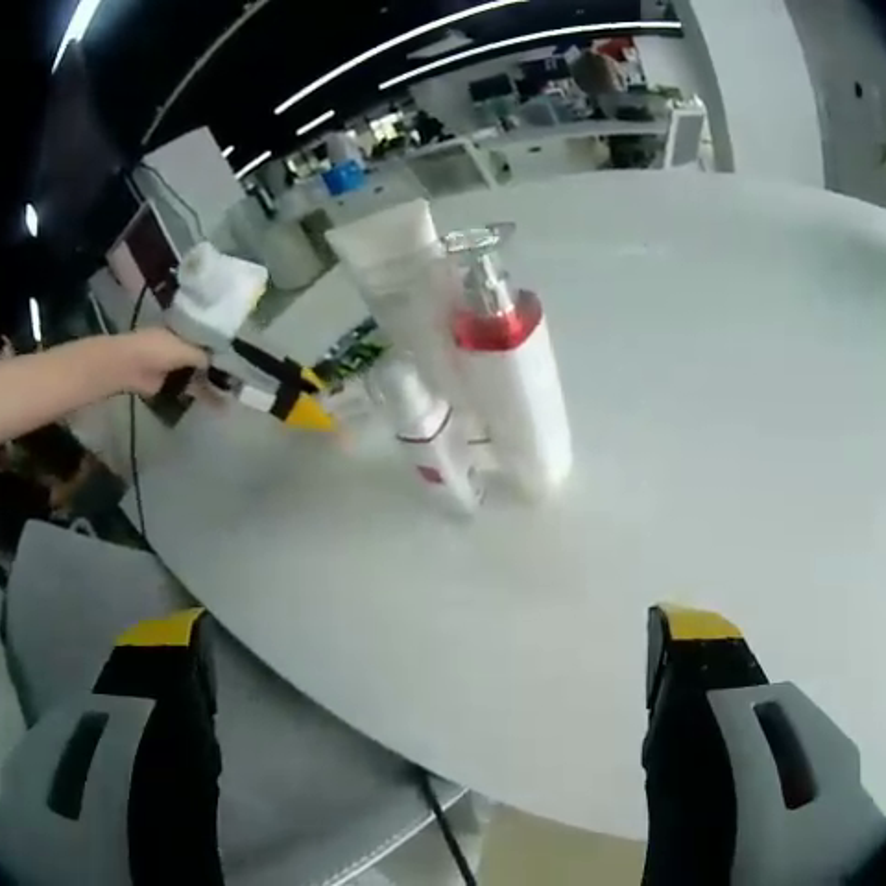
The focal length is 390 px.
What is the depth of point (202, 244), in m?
0.23
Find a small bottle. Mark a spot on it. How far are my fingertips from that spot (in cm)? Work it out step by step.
Where the fingertips would meet: at (460, 604), depth ≈ 12.8 cm
Small bottle: at (427, 429), depth ≈ 20.0 cm
Ahead = object depth - fingertip depth = 20.0 - 12.8 = 7.2 cm
Right of the fingertips ≈ -1.1 cm
Down from the fingertips ≈ -6.3 cm
Distance = √(ahead² + right² + down²) = √(7.2² + (-1.1)² + (-6.3)²) = 9.6 cm
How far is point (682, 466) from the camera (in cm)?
21.8
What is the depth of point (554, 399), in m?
0.20
